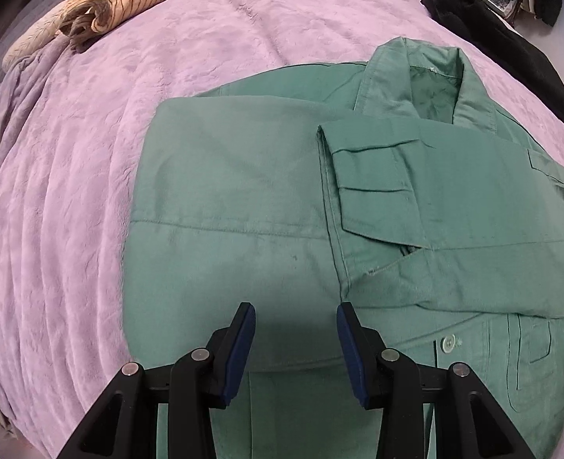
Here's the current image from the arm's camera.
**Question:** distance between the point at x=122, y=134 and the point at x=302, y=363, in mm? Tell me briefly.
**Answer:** ~260 millimetres

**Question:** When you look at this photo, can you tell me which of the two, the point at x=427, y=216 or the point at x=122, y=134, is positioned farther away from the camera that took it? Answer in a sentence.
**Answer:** The point at x=122, y=134 is further.

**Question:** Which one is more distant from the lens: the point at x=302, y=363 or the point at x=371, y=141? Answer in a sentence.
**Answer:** That would be the point at x=371, y=141.

